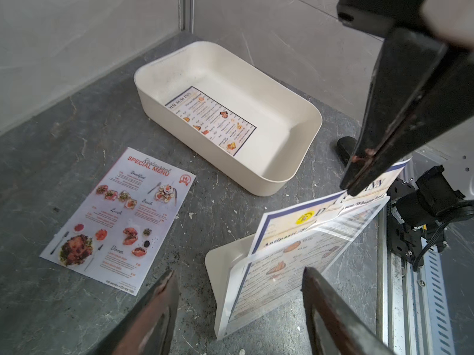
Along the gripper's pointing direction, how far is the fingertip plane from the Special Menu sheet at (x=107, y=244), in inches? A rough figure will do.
Approx. 6 in.

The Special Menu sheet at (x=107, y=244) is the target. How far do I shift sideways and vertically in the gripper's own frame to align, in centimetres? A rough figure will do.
It's 20 cm to the left and 14 cm down in the gripper's frame.

